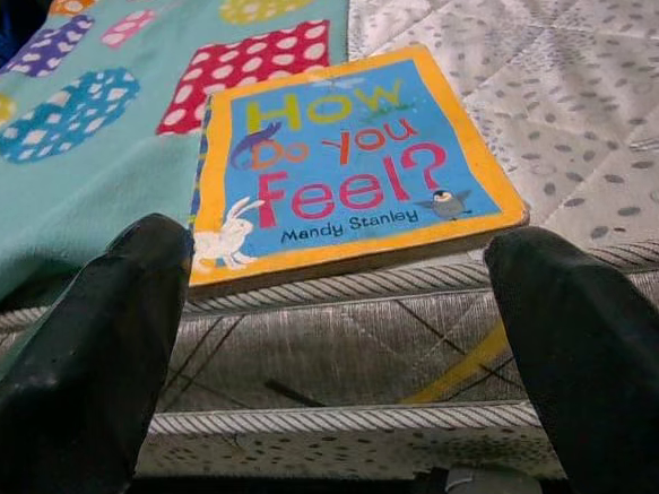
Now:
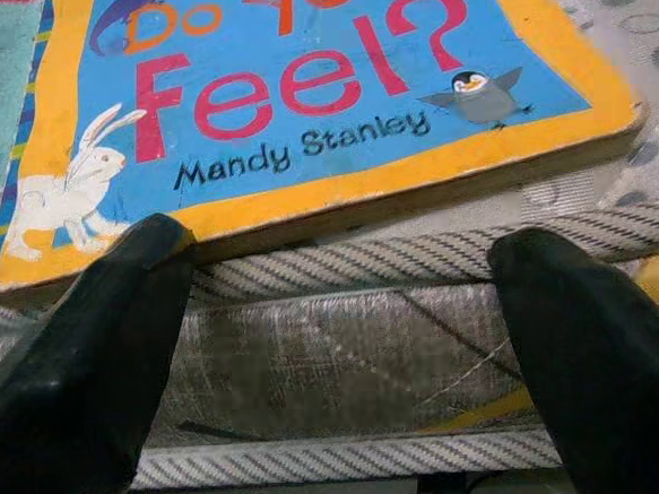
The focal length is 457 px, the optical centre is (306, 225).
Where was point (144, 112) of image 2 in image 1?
[263, 202]
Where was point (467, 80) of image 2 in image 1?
[441, 195]
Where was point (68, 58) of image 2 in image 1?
[218, 169]
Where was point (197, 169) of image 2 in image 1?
[293, 232]
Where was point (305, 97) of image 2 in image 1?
[353, 199]
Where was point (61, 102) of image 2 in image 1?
[215, 194]
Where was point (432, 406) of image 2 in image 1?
[415, 373]
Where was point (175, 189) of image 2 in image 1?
[281, 242]
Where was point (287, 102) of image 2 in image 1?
[342, 201]
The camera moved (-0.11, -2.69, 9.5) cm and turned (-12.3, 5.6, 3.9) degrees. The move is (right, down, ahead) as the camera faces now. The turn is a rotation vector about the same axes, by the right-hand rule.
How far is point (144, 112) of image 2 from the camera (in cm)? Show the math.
Match in image 1: (263, 202)
Lens distortion: small
With the camera's turn undone = (263, 202) rotated by (12.3, -5.6, -3.9) degrees = (210, 105)
Shift in x = 210 - 144 = 66 px
Pixels from centre = 210 - 306 = -96 px
Depth = (focal length * move right - pixels from centre * move ahead) / shift = (457 * (-0.11) - (-96) * 9.5) / 66 = (-50.27 - (-912)) / 66 = 861.73 / 66 = 13.1 cm
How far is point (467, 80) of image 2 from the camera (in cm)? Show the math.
Match in image 1: (441, 195)
Lens distortion: small
With the camera's turn undone = (441, 195) rotated by (12.3, -5.6, -3.9) degrees = (392, 88)
Shift in x = 392 - 467 = -75 px
Pixels from centre = 392 - 306 = 86 px
Depth = (focal length * move right - pixels from centre * move ahead) / shift = (457 * (-0.11) - 86 * 9.5) / (-75) = (-50.27 - 817) / (-75) = -867.27 / (-75) = 11.6 cm
